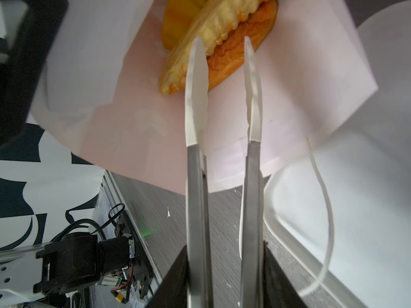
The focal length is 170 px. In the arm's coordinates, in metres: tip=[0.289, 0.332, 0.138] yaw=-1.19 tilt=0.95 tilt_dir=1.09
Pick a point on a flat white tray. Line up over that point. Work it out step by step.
Flat white tray: at (406, 157)
Going straight down, the gripper lands at: (300, 223)
Error right in the image: about 0.086 m
Error up in the image: about 0.054 m
Image right, in the arm's axes = (cos(yaw), sin(yaw)) = (cos(-1.19), sin(-1.19)) = (0.372, -0.928)
Image up, in the arm's axes = (-sin(yaw), cos(yaw)) = (0.928, 0.372)
Move = error right * image right + error up * image up = 0.086 * (0.372, -0.928) + 0.054 * (0.928, 0.372) = (0.082, -0.060) m
New position = tip + move = (0.289, 0.332) + (0.082, -0.060) = (0.371, 0.272) m
Distance to move = sqrt(0.082^2 + (-0.060)^2) = 0.102 m
Already lined up (within 0.02 m)? 0.102 >= 0.02, so no
